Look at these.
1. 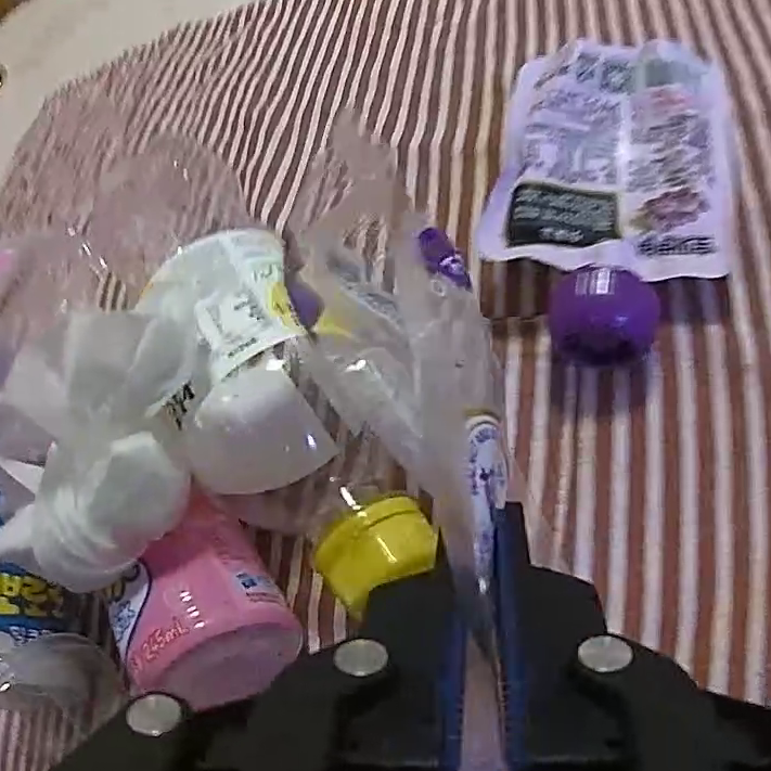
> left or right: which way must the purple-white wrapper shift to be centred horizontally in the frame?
Left
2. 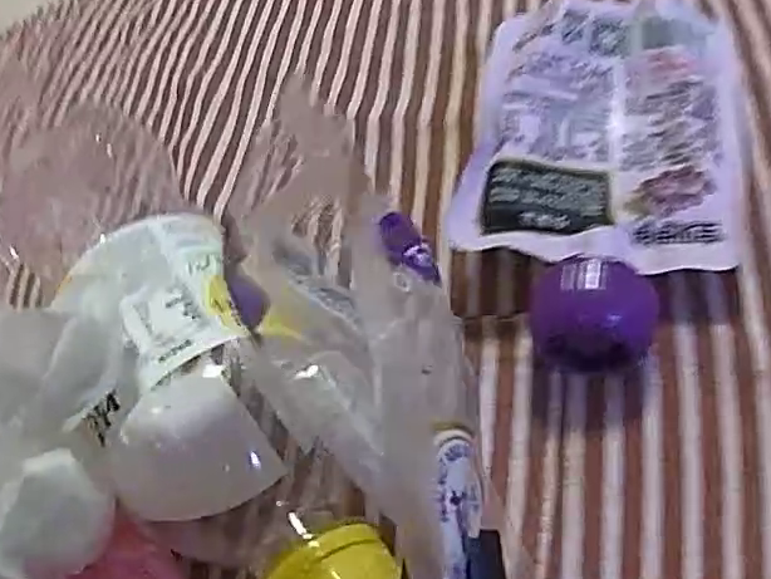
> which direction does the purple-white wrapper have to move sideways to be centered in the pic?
Left
